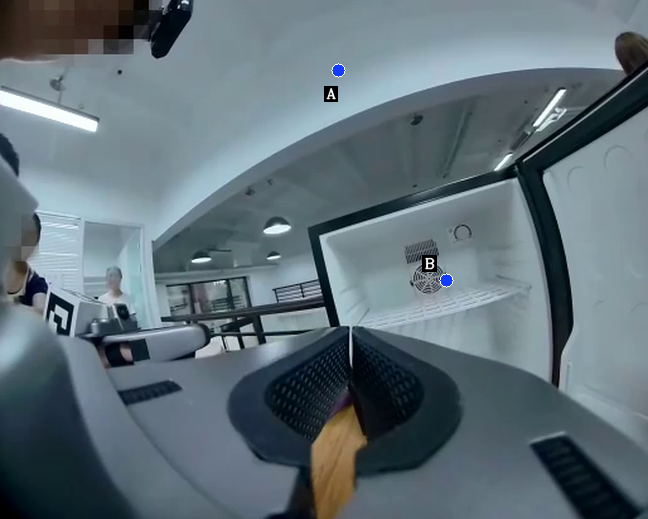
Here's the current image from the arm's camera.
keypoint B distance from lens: 44 cm
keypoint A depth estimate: 117 cm
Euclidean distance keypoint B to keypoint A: 183 cm
